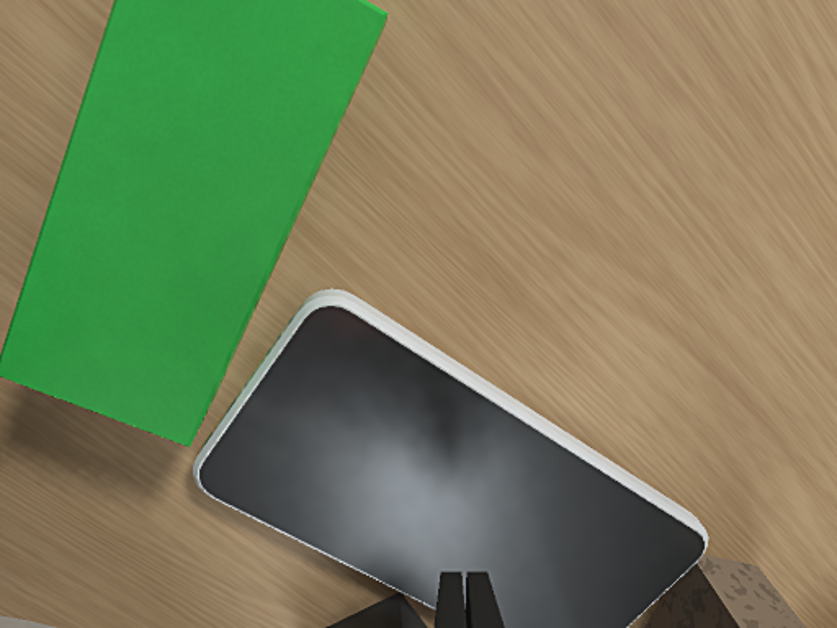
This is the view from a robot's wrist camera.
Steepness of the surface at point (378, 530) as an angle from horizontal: 0 degrees
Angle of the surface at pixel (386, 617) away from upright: 0 degrees
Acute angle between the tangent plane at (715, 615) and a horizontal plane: 90 degrees
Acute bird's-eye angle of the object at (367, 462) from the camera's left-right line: 36 degrees
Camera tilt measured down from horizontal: 68 degrees
